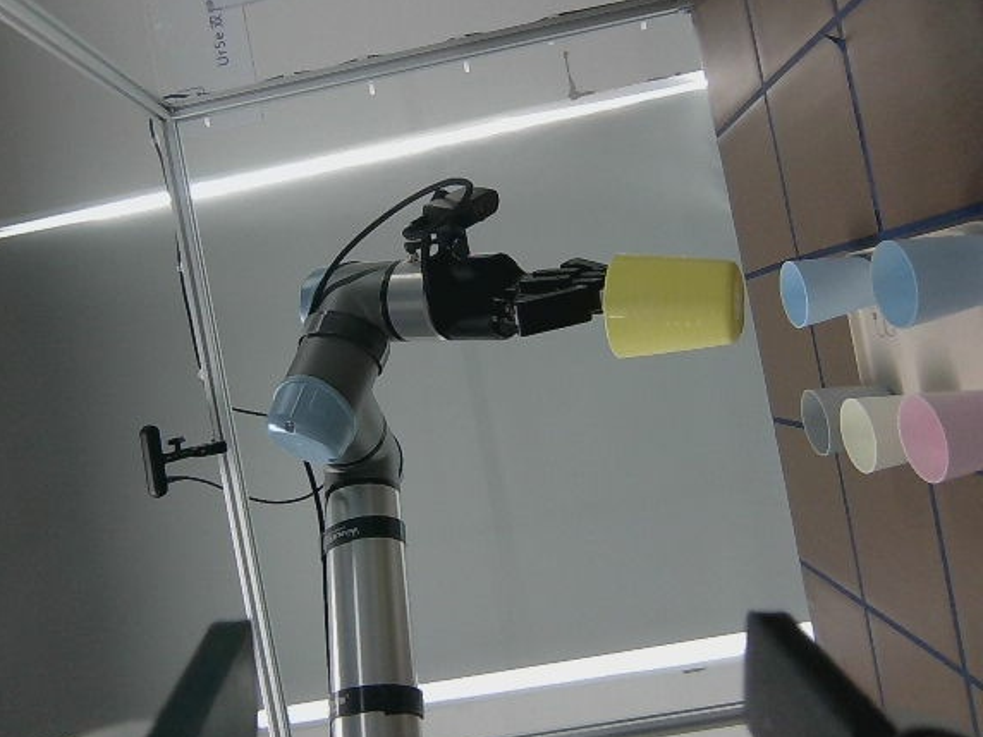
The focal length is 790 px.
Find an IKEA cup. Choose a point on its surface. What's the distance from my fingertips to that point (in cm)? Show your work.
Where the fingertips would meet: pixel (496, 640), depth ~ 16.0 cm
IKEA cup: pixel (664, 303), depth ~ 61.5 cm
Forward = object depth - fingertip depth = 61.5 - 16.0 = 45.5 cm
Right of the fingertips ~ 16.1 cm
Down from the fingertips ~ -9.0 cm
Distance = sqrt(forward**2 + right**2 + down**2) = sqrt(45.5**2 + 16.1**2 + (-9.0)**2) = 49.1 cm
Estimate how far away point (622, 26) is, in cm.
136.5
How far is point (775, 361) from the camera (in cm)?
126.4
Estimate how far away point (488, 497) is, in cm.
231.8
